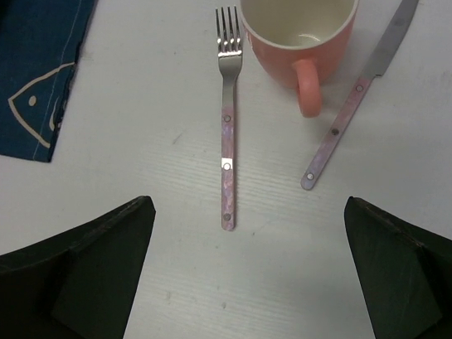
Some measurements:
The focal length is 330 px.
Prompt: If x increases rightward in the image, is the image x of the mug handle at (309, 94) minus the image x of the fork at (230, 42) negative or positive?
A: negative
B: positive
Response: B

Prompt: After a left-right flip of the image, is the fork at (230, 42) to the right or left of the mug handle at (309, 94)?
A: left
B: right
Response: B

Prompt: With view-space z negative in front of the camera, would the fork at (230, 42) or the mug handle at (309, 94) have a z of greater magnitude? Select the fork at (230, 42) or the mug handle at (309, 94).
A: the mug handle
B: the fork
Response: B

